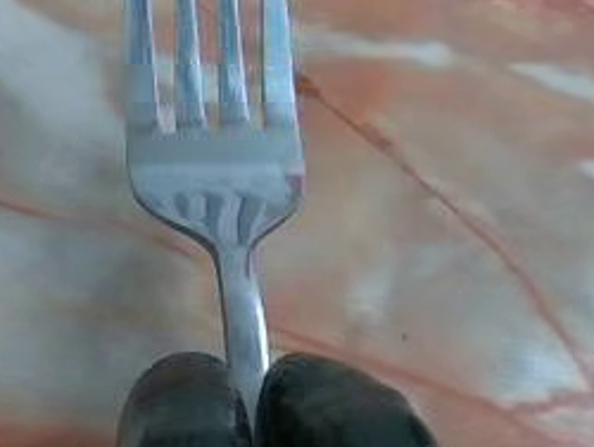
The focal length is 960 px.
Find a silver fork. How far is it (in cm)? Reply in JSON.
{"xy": [224, 177], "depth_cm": 13.6}
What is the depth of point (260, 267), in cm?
13.0
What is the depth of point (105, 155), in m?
0.140
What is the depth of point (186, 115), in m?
0.142
